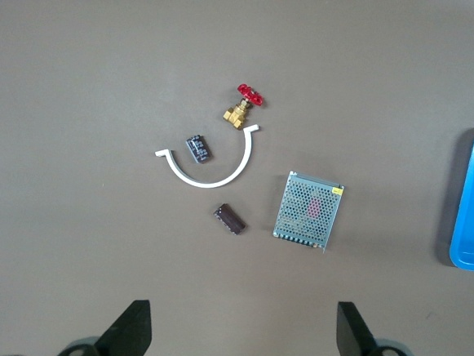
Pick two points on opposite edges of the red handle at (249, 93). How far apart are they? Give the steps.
Real span ≈ 4.9 cm
Edge pixels: (239, 86), (262, 103)
Span in pixels = √((262 − 239)² + (103 − 86)²) = 29 px
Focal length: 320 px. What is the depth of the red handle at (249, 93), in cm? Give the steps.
Depth = focal length × real span / span in pixels = 320 × 4.9 / 29 = 54.1 cm
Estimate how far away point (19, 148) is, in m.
0.62
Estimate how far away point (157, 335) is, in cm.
67.2
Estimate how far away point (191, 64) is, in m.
0.58
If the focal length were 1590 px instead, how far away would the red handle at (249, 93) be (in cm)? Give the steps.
Depth = focal length × real span / span in pixels = 1590 × 4.9 / 29 = 268.7 cm
